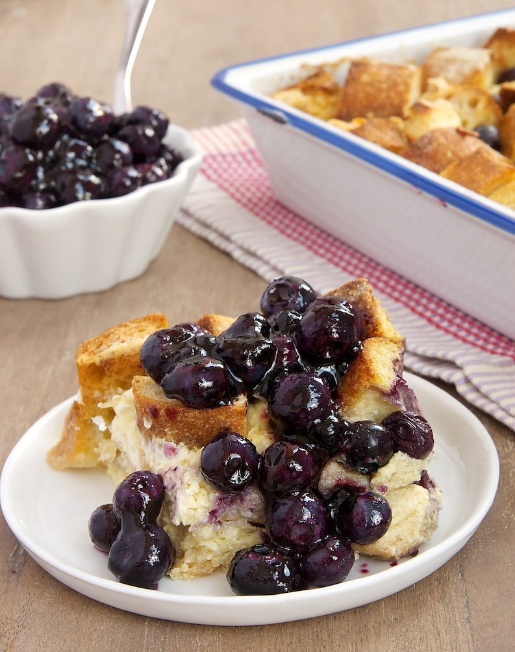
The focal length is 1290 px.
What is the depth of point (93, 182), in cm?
47.2
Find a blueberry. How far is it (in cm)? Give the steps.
Position in the image: (263, 571)
Endpoints: (227, 571), (298, 571)
Apparent size = 298 - 227 = 71 px
True size ≈ 1.7 cm
Distance from the camera = focal length × true size / apparent size = 1290 × 1.7 / 71 = 30.9 cm
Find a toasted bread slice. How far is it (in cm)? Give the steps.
Position in the image: (100, 387)
Endpoints: (61, 468), (137, 318)
Apparent size = √((137 - 61)² + (468 - 318)²) = 168 px
True size ≈ 4.9 cm
Distance from the camera = focal length × true size / apparent size = 1290 × 4.9 / 168 = 37.6 cm
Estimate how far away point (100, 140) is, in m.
0.487
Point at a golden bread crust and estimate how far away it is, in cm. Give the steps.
Position in the image: (183, 416)
Endpoints: (135, 405), (245, 429)
Apparent size = √((245 - 135)² + (429 - 405)²) = 113 px
True size ≈ 2.9 cm
Distance from the camera = focal length × true size / apparent size = 1290 × 2.9 / 113 = 33.1 cm
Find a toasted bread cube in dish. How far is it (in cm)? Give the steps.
Position in the image: (377, 90)
Endpoints: (339, 100), (419, 78)
Apparent size = √((419 - 339)² + (100 - 78)²) = 83 px
True size ≈ 3.4 cm
Distance from the camera = focal length × true size / apparent size = 1290 × 3.4 / 83 = 52.8 cm
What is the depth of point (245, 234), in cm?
54.4
